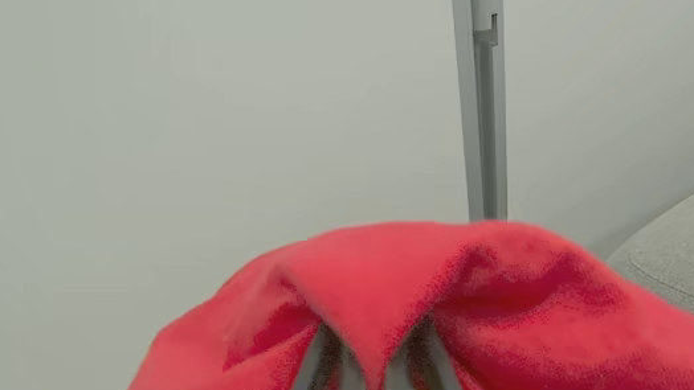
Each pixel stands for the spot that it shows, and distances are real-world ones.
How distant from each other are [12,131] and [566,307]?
484 millimetres

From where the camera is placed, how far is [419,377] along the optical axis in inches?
3.37

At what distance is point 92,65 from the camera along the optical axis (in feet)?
1.672

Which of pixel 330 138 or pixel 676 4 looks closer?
pixel 330 138

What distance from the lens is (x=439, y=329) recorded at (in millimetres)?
96

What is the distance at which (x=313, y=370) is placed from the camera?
86 mm

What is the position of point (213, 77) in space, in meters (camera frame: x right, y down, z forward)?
(-0.110, -0.097, 0.563)

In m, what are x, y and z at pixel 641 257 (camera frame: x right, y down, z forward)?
(0.257, 0.054, 0.550)

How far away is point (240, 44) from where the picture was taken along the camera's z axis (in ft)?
1.870

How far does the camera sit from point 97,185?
53.1 centimetres

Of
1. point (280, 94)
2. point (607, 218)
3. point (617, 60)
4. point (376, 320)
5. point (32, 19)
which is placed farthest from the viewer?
point (607, 218)

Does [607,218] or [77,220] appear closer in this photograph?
[77,220]

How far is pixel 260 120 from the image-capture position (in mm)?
596

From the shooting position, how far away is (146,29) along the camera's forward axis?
52.6 cm

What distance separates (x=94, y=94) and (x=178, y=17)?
89 millimetres

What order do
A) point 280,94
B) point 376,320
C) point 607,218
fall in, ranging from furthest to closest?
point 607,218 → point 280,94 → point 376,320

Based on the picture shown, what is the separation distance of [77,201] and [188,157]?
95 millimetres

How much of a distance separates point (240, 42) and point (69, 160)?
16.8cm

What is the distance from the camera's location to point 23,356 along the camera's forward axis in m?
0.526

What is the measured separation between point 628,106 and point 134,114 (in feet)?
2.220

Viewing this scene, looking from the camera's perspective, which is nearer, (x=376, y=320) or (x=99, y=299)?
(x=376, y=320)

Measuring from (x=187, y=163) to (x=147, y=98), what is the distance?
6.2cm

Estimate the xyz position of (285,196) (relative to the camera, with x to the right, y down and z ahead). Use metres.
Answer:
(-0.059, 0.002, 0.628)
